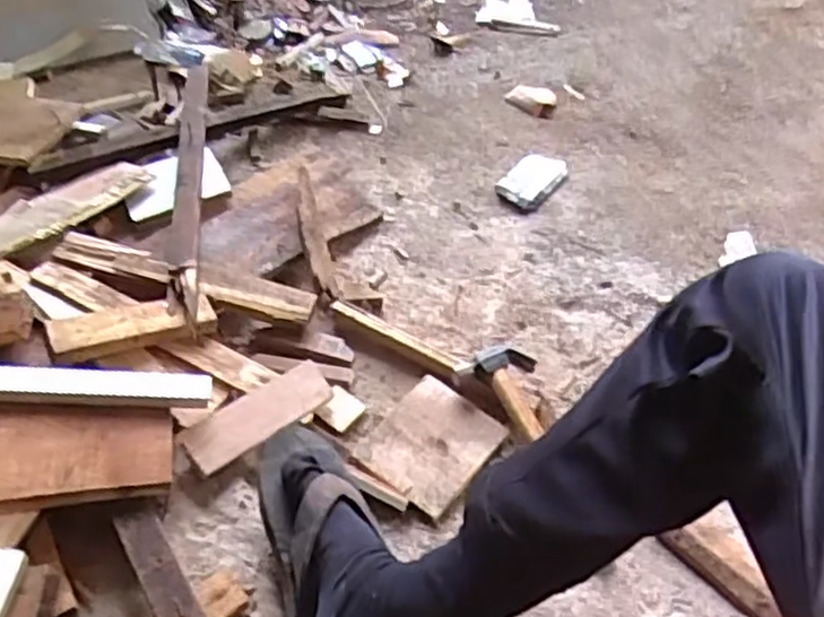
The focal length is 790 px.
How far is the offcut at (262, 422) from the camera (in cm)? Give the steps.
Edge pixels: (189, 459), (324, 378)
True size ≈ 16.6 cm
Size in pixels = sqrt((324 - 189)^2 + (459 - 378)^2) = 157 px
Distance = focal length * true size / size in pixels = 790 * 16.6 / 157 = 83.5 cm
